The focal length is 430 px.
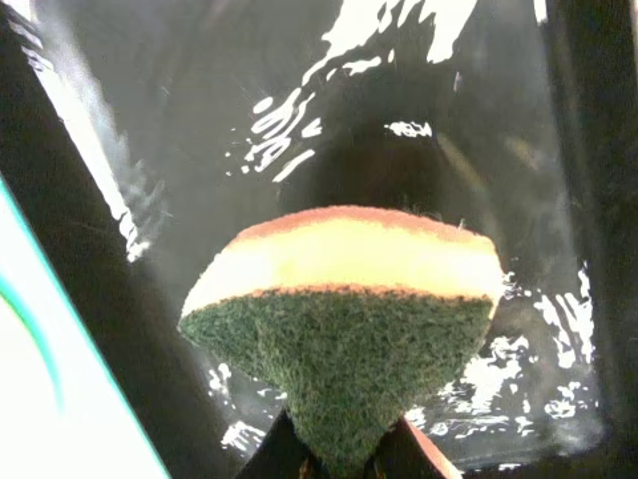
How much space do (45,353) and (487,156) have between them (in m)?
0.207

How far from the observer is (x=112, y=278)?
168 millimetres

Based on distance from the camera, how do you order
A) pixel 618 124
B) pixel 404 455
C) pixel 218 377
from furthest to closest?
pixel 218 377
pixel 618 124
pixel 404 455

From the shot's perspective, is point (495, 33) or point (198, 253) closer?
point (495, 33)

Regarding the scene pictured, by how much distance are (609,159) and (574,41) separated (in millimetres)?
38

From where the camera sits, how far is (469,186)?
0.519ft

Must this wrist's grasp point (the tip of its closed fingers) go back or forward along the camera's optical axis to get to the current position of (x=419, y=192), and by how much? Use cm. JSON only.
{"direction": "forward", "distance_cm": 6.6}

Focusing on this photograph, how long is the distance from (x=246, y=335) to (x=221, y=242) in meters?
0.105

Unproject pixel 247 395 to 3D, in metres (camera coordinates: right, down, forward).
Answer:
(-0.032, 0.071, 0.199)

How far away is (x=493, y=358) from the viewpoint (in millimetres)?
181

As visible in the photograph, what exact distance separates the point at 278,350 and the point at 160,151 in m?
0.119

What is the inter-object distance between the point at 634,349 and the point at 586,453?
0.071 metres

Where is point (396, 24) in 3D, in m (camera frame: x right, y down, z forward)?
(0.026, -0.072, 0.143)

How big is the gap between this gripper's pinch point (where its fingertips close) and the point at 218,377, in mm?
116

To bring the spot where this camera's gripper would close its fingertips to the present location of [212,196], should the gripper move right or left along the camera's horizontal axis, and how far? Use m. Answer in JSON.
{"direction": "left", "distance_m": 0.046}

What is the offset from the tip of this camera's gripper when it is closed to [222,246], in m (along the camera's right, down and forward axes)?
(-0.043, -0.032, 0.081)

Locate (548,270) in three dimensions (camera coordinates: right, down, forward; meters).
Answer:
(0.091, 0.012, 0.165)

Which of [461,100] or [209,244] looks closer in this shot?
[461,100]

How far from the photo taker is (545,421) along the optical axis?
0.619ft

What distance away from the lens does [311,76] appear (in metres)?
0.151

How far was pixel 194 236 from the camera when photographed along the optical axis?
17.6cm

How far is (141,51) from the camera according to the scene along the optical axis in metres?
0.154

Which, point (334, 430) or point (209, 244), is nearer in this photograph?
point (334, 430)

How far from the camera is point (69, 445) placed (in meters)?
0.217

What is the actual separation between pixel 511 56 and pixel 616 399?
145 millimetres

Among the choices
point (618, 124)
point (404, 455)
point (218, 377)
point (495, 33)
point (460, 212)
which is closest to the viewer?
point (404, 455)

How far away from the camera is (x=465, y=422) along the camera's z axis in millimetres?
194
